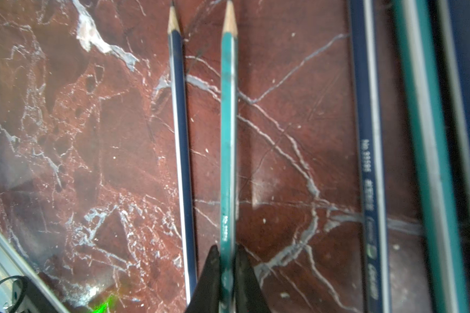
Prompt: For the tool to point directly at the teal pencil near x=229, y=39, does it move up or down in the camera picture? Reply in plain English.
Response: To be aimed dead at the teal pencil near x=229, y=39, I should move in my camera view up.

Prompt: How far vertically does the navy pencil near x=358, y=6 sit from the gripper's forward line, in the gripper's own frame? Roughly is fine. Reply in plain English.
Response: Relative to where the jaws point in the wrist view, the navy pencil near x=358, y=6 is 4 inches up.

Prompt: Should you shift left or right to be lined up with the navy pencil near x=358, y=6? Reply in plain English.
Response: To grasp the navy pencil near x=358, y=6, the jaws have to slide right.

